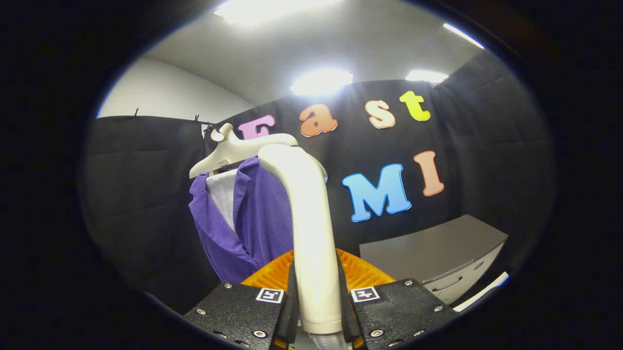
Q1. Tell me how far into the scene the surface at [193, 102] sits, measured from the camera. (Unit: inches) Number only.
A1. 51.3

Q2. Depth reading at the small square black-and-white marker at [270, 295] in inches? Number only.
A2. 2.3

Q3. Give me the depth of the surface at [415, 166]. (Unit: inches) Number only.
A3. 32.2

